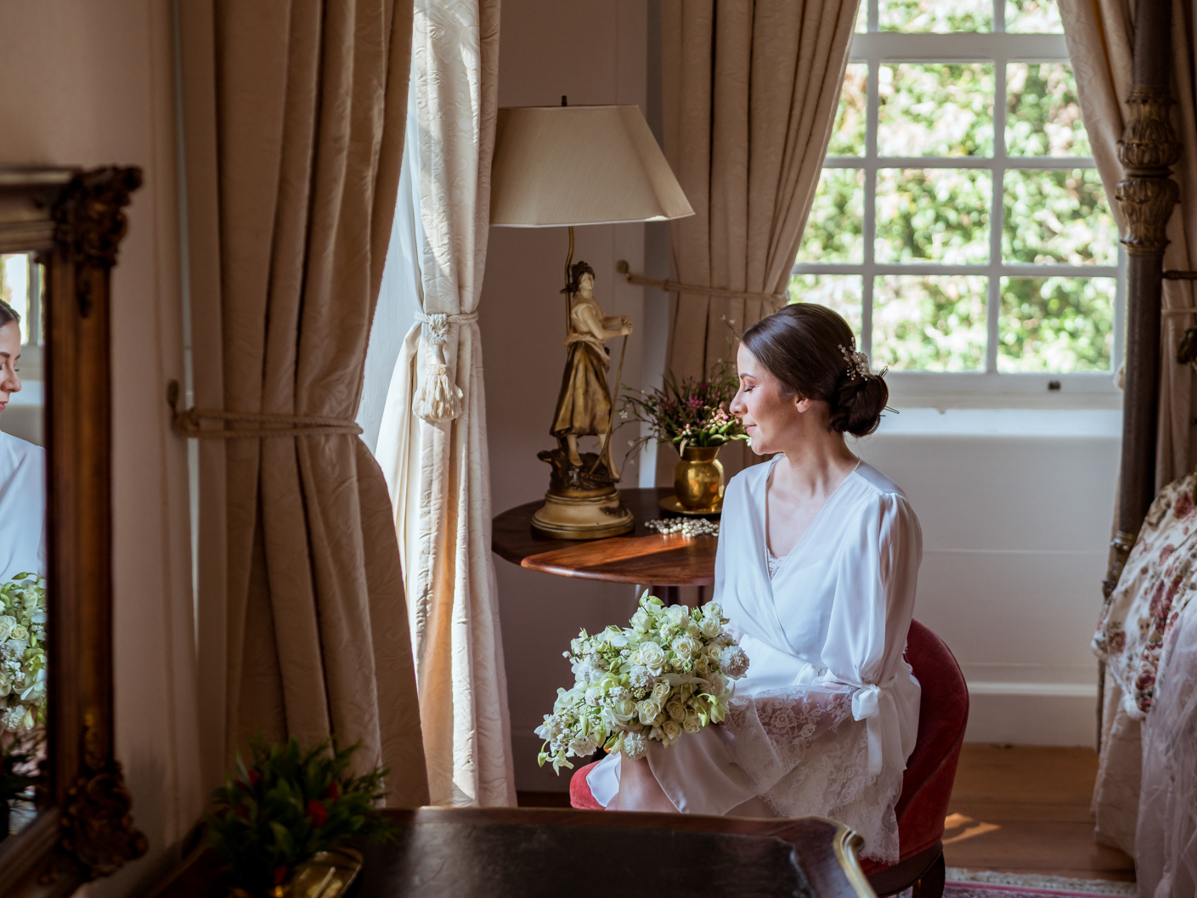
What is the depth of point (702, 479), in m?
3.07
